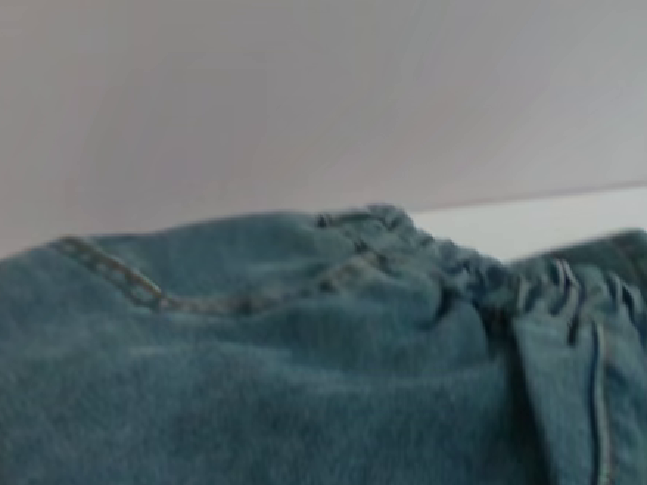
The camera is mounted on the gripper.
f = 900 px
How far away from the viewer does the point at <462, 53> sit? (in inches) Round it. 15
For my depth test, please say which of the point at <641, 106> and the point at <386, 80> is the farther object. point at <641, 106>
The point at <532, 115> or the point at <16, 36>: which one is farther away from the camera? point at <532, 115>
